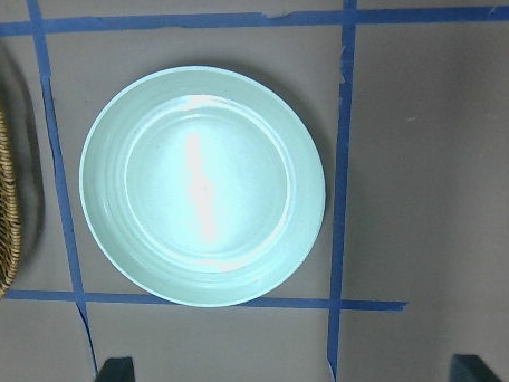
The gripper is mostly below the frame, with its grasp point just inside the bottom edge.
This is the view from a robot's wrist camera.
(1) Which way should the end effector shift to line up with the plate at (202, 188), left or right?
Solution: Left, as far as I can tell.
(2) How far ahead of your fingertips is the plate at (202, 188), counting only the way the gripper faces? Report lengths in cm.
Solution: The plate at (202, 188) is 28.0 cm ahead.
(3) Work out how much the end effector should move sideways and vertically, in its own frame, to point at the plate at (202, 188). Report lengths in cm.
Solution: Move the gripper 5.9 cm to the left and 2.5 cm up.
